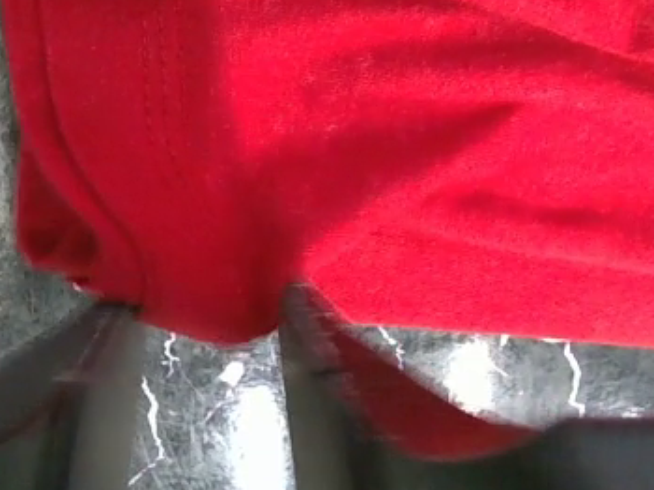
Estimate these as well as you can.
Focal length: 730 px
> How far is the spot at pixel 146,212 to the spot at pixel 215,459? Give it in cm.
8.0 centimeters
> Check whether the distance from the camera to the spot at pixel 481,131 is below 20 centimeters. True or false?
true
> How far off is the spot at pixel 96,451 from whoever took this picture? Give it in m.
0.087 meters
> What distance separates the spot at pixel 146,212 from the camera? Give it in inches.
5.2 inches
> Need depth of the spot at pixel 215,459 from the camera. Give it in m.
0.185 meters
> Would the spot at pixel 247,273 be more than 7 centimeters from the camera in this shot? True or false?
true
